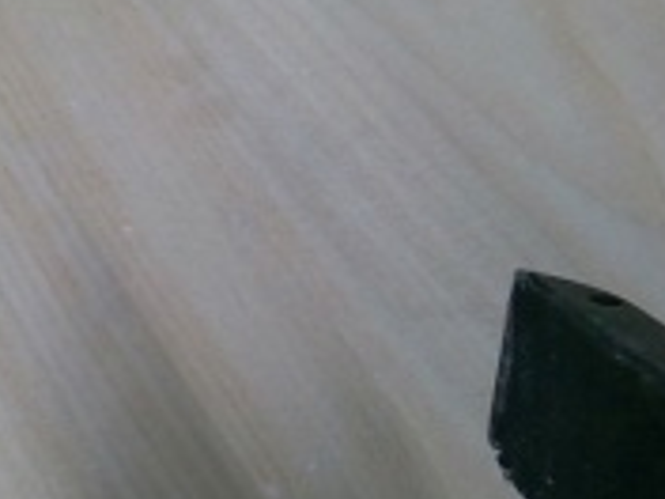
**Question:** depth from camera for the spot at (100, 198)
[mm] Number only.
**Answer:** 140

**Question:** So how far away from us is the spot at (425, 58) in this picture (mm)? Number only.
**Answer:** 155

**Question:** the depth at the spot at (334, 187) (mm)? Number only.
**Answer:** 146

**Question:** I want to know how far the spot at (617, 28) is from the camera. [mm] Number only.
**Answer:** 160

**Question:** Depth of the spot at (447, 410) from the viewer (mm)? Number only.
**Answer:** 136

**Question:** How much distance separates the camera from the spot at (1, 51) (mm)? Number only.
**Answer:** 147

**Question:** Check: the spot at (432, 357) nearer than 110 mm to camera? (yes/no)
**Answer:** No

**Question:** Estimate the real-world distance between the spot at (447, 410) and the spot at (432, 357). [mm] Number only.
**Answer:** 9

